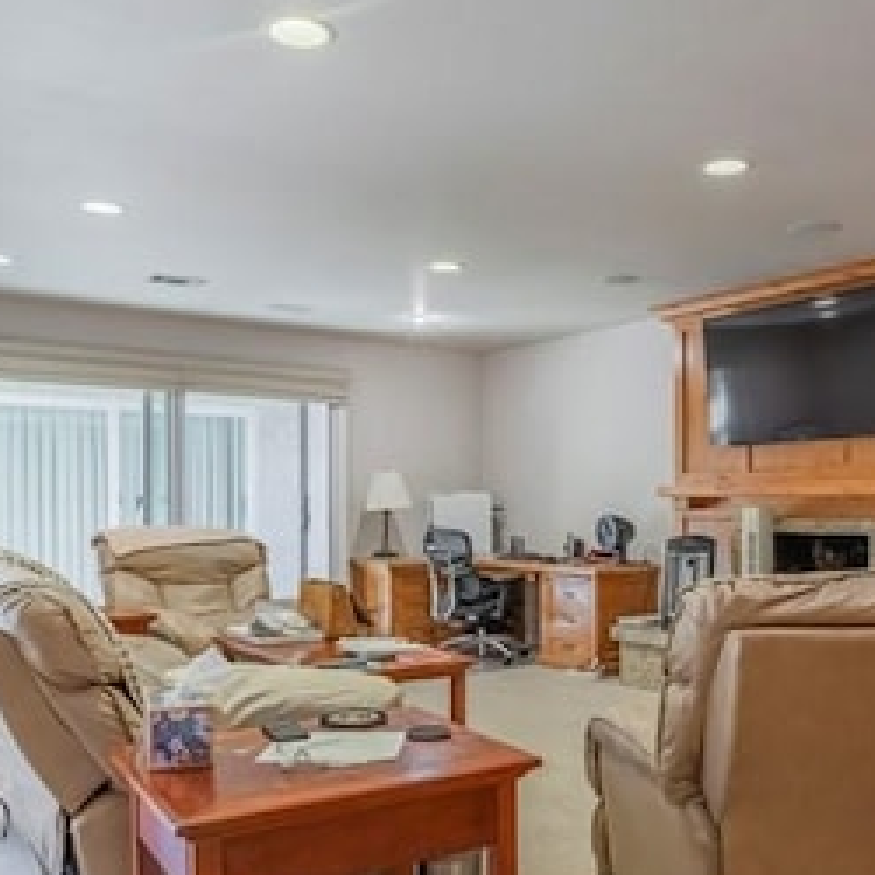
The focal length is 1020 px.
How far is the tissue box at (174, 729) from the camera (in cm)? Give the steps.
Opposite edges: (176, 698), (176, 771)
Physical span ≈ 14.0 cm
Span in pixels = 771 - 698 = 73 px
Depth = focal length * physical span / span in pixels = 1020 * 14.0 / 73 = 195.6 cm
